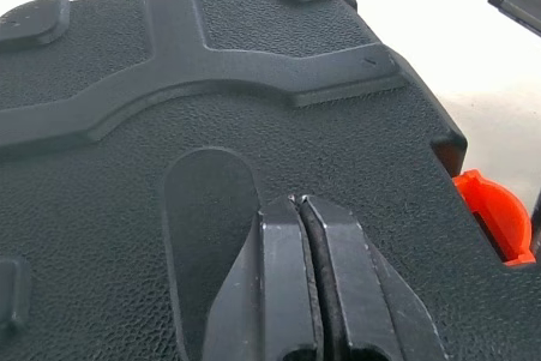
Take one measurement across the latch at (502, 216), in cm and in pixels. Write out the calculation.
Actual size ≈ 2.5 cm
Endpoints: (472, 169), (532, 262)
Size in the image = √((532 - 472)² + (262 - 169)²) = 111 px
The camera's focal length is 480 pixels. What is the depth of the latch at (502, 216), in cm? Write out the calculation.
Distance from the camera = focal length × actual size / size in the image = 480 × 2.5 / 111 = 10.8 cm
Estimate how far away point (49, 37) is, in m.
0.150
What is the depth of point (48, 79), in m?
0.138
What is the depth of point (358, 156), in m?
0.115
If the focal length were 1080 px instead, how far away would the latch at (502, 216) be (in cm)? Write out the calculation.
Distance from the camera = focal length × actual size / size in the image = 1080 × 2.5 / 111 = 24.3 cm
